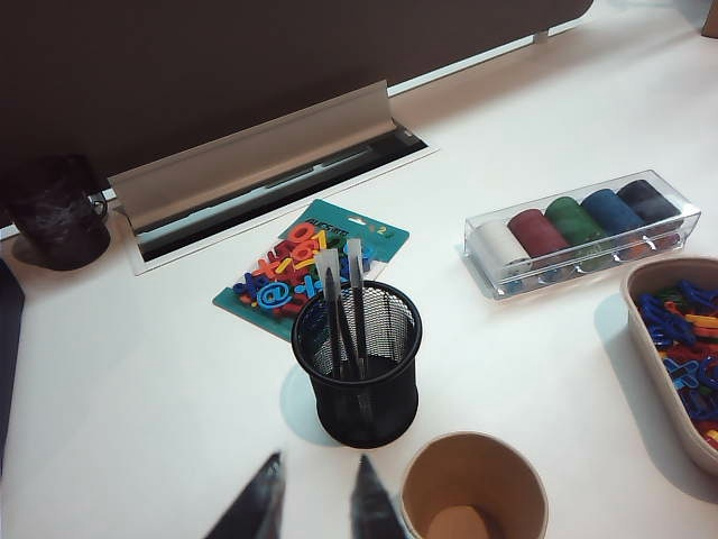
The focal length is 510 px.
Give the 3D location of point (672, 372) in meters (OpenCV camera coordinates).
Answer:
(0.225, 0.075, 0.380)

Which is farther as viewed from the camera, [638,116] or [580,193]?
[638,116]

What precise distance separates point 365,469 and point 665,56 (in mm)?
759

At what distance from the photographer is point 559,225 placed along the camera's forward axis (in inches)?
19.49

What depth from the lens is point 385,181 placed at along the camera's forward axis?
622 millimetres

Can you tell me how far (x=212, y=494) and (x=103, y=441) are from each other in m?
0.110

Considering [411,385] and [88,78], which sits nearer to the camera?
[411,385]

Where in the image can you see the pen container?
(357, 380)

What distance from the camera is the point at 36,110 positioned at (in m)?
0.522

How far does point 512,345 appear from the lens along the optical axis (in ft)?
1.458

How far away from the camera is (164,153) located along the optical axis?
62.1 centimetres

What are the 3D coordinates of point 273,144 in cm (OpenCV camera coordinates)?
(-12.2, -16.1, 64.9)

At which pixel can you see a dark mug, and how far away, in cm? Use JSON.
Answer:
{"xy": [58, 213], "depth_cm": 52.2}

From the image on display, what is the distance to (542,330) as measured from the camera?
0.452 metres

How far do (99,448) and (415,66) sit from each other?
61.2 cm

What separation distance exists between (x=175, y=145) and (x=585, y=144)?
1.656 feet

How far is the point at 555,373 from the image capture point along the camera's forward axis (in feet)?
1.385

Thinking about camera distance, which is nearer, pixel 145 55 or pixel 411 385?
pixel 411 385

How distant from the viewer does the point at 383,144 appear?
678 mm
